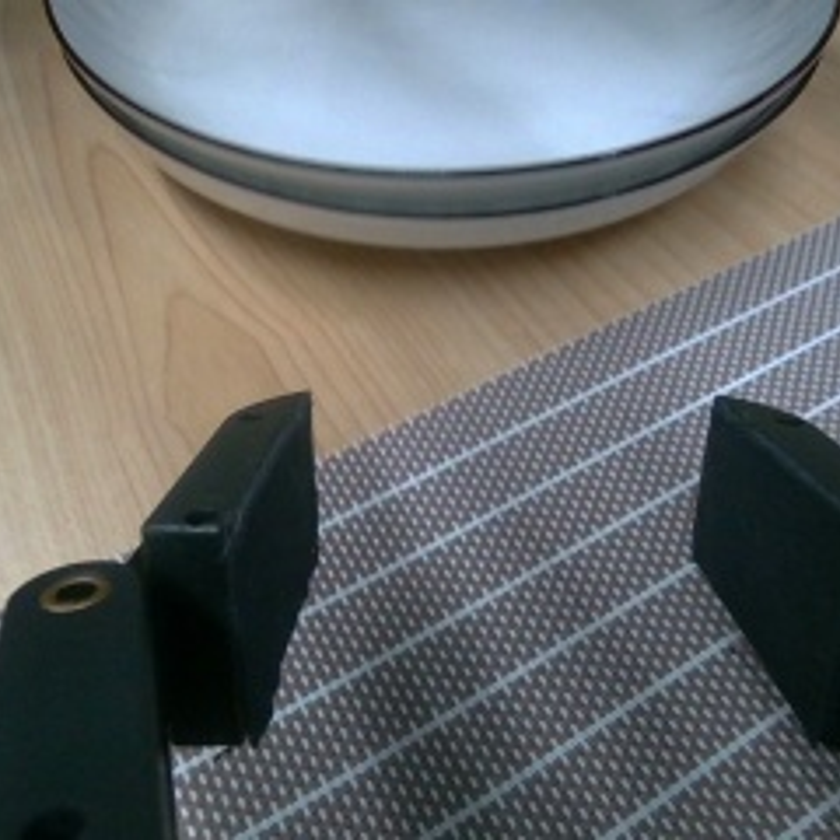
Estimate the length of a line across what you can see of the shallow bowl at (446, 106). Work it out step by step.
Physical span ≈ 12.3 cm
Edges: (120, 124), (768, 124)
Span in the image = 768 − 120 = 648 px
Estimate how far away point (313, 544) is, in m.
0.10
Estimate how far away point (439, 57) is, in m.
0.19
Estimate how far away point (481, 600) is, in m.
0.13
